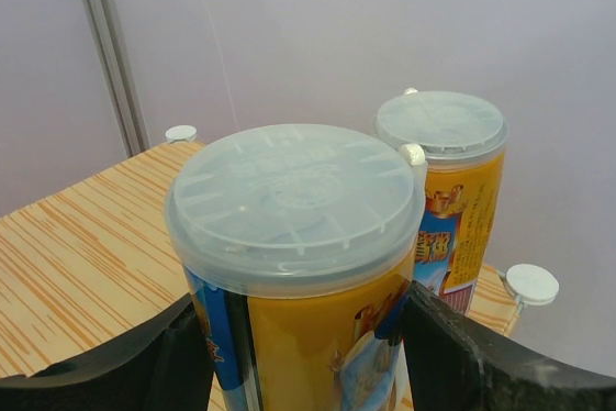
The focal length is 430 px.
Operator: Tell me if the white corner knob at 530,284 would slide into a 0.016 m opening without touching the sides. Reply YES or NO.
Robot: NO
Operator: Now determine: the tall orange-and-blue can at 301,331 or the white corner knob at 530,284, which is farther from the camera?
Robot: the white corner knob
